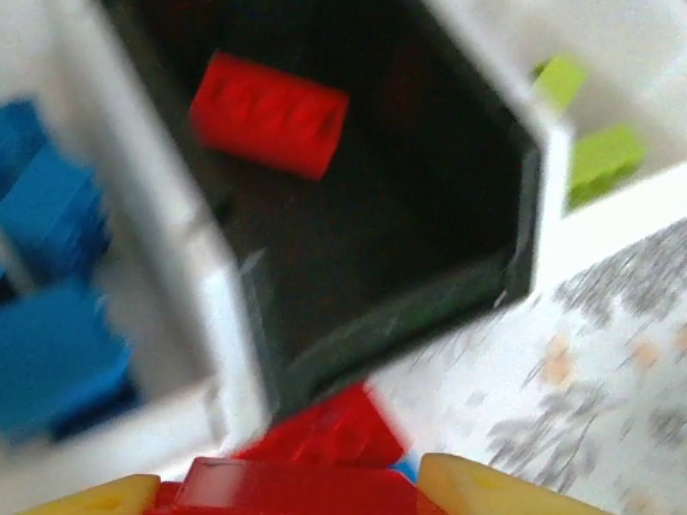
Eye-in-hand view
Q1. Estimate the actual length of the red lego at 268,116.
A1. 2.6 inches.

Q2. Would a ruler show the red lego at 268,116 as wider than 3 inches? Answer yes or no.
A2. No.

